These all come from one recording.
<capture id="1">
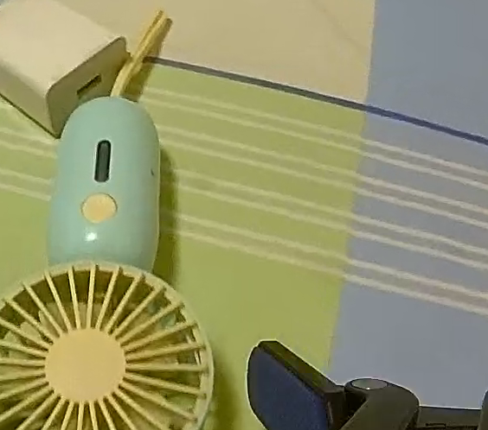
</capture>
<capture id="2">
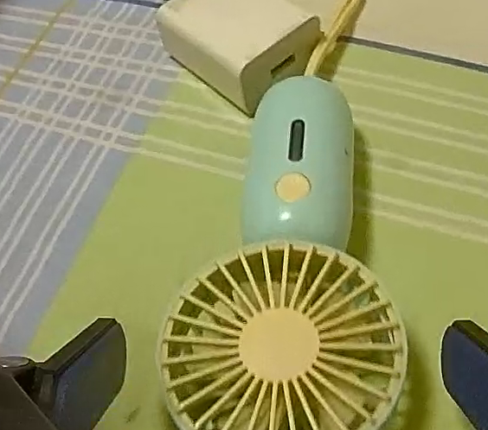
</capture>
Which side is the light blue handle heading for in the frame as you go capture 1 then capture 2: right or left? Right
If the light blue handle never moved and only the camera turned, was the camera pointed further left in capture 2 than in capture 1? Yes
